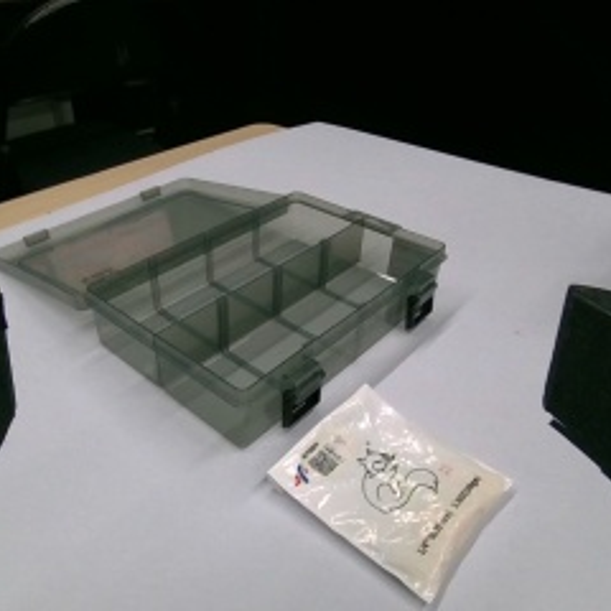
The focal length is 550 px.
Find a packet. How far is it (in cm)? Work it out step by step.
Pixel: (400, 492)
Opposite edges: (318, 424), (471, 543)
Size in the image = sqrt((471 - 318)^2 + (543 - 424)^2) = 194 px
True size ≈ 8.4 cm
Distance = focal length * true size / size in the image = 550 * 8.4 / 194 = 23.8 cm
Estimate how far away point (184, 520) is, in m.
0.243
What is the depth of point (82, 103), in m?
1.761
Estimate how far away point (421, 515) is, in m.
0.237
